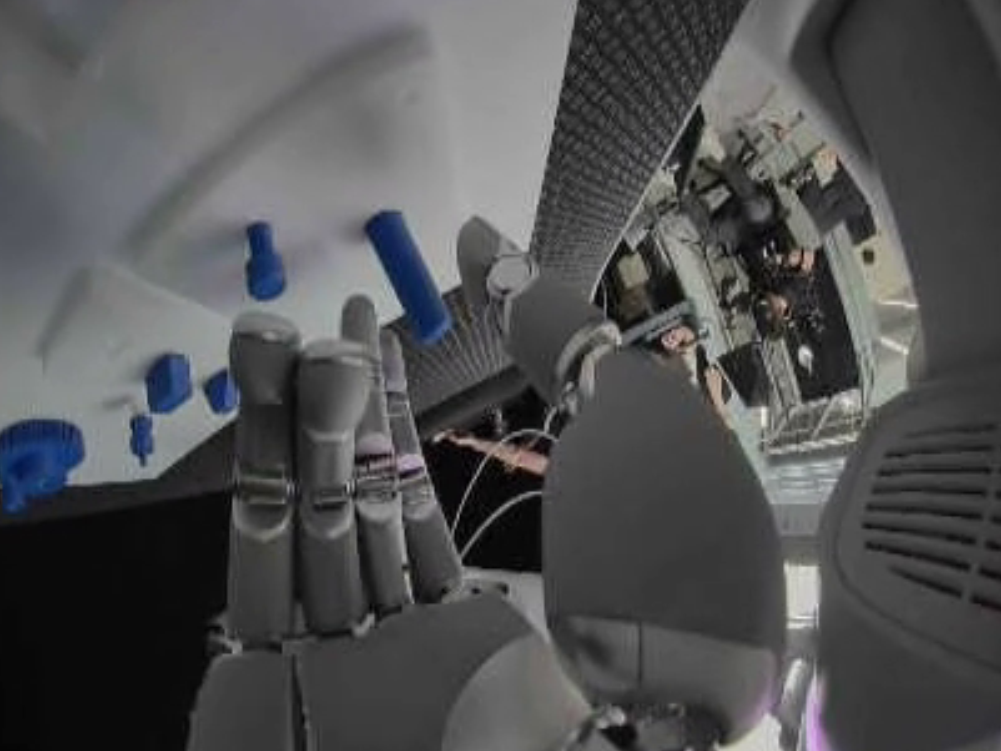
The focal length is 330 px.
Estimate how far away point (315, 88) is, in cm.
6.9
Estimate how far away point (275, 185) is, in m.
0.09
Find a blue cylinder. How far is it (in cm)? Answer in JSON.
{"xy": [405, 275], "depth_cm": 12.2}
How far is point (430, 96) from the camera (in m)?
0.09
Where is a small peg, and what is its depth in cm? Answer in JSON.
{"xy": [263, 260], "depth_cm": 9.0}
